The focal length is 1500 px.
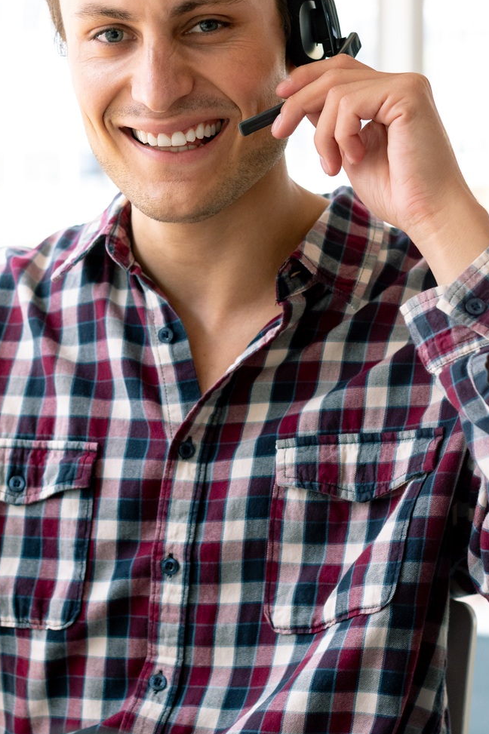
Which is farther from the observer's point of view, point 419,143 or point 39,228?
point 39,228

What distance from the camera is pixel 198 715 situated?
1.23 metres

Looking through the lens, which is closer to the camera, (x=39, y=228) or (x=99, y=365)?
(x=99, y=365)

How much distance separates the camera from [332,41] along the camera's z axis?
1.44m

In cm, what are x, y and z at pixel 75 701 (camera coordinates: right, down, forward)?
(-14, 29, 129)

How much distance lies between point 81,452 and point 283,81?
389 mm

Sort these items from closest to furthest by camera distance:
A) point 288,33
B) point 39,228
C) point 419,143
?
point 419,143
point 288,33
point 39,228

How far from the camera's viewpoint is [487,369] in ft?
3.76

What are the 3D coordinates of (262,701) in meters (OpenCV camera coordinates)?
(0.01, 0.27, 1.22)

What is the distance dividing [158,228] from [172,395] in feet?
0.58

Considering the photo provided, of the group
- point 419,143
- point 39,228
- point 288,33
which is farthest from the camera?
point 39,228

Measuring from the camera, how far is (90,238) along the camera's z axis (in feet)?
4.70

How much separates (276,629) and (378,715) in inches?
4.3

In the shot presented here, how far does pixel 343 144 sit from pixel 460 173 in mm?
106

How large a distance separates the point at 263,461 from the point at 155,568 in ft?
0.42

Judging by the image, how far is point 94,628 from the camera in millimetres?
1282

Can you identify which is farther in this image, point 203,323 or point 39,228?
point 39,228

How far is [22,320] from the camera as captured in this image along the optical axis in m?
1.42

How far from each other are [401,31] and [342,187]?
200 cm

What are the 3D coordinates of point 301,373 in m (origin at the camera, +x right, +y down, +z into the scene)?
(0.05, 0.01, 1.32)

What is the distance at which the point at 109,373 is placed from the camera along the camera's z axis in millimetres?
1364

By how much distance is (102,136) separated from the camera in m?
1.44

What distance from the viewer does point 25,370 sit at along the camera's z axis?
139 centimetres
